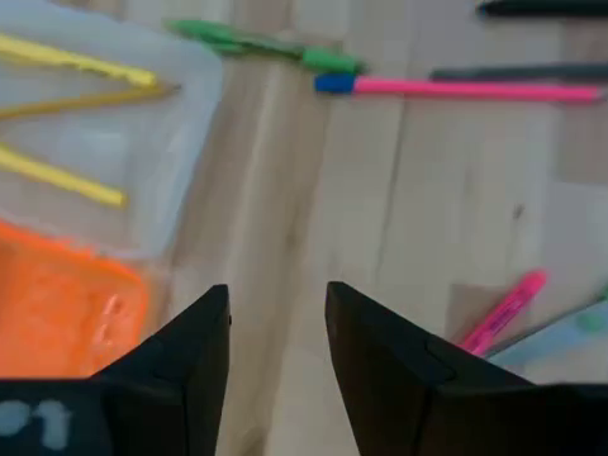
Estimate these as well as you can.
> If the two objects switched spots, which would shift right in the camera's view, the pink pencil at pixel (331, 82) or the pink highlighter at pixel (476, 342)?
the pink pencil
> With pixel x increasing to the right, is the image centre's x minus the pink highlighter at pixel (476, 342)'s x-coordinate positive or negative?
negative
> With y measured upward from the image's bottom edge, is the y of the pink highlighter at pixel (476, 342) less than the y of the pink pencil at pixel (331, 82)?
yes
> If the gripper visits the pink pencil at pixel (331, 82) and then comes home, is the homeward part of the trip rightward as seen from the wrist camera?
no
> In a top-to-bottom list of what's in the photo, would the pink pencil at pixel (331, 82) be placed ahead of the pink highlighter at pixel (476, 342)?
yes
